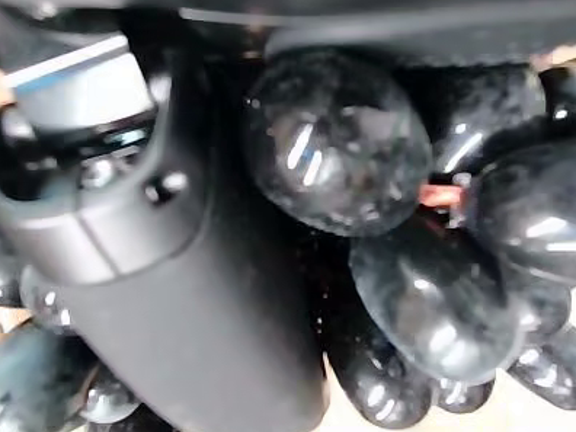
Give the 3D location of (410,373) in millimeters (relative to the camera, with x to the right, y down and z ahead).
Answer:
(25, 31, 87)

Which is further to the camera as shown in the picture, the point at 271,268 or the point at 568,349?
the point at 568,349

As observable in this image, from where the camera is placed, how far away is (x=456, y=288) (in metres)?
0.066

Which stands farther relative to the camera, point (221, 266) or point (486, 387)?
point (486, 387)

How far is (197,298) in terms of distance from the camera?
0.063m

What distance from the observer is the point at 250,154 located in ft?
0.200

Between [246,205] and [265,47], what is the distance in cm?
2.3

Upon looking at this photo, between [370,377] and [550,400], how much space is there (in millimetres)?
51

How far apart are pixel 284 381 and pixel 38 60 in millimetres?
64

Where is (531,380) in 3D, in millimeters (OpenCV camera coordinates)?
(57, 38, 101)

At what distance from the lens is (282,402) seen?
0.275 ft

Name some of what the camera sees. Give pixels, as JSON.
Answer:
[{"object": "shiny black grapes", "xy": [416, 265]}]

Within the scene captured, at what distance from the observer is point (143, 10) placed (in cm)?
5.4

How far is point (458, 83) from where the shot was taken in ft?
0.228

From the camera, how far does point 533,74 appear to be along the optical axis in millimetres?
70

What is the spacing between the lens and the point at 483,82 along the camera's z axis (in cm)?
6.8

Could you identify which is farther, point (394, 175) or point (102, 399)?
point (102, 399)

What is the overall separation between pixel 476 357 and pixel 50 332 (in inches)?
2.89
